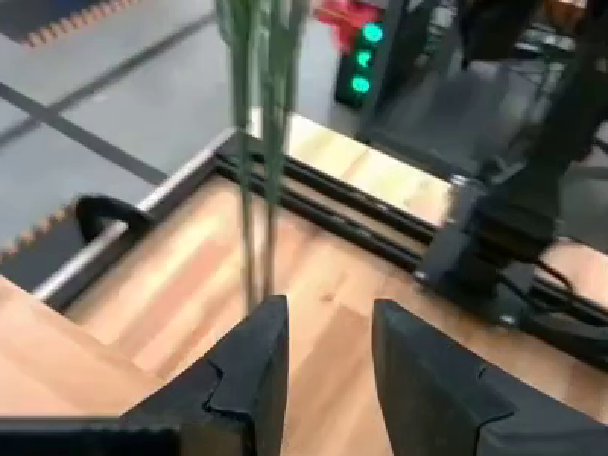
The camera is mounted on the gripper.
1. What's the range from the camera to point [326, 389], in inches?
19.7 inches.
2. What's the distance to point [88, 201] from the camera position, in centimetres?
58.2 centimetres.
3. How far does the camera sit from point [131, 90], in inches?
89.6 inches.
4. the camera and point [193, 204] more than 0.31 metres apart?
Yes.
